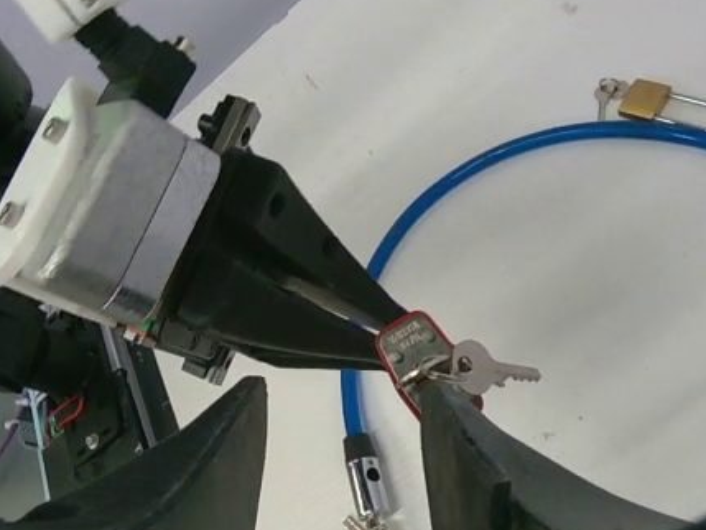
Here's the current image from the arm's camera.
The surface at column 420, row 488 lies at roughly 445 millimeters from the camera.
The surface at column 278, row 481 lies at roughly 504 millimeters from the camera.
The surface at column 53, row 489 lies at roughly 620 millimeters from the camera.
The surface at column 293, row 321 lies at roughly 209 millimeters from the camera.
